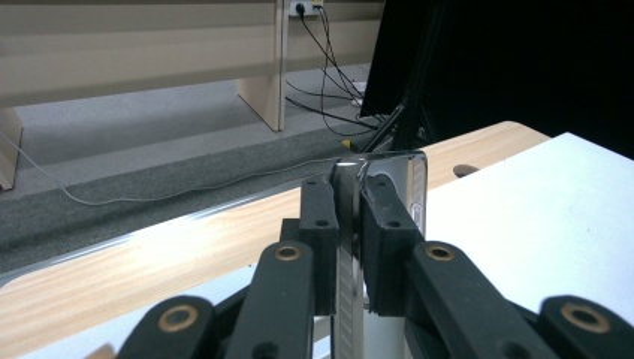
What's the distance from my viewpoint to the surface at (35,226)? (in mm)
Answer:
1185 millimeters.
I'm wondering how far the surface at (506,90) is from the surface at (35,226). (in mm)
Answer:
1801 millimeters.
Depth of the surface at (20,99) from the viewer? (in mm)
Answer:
1179 millimeters.
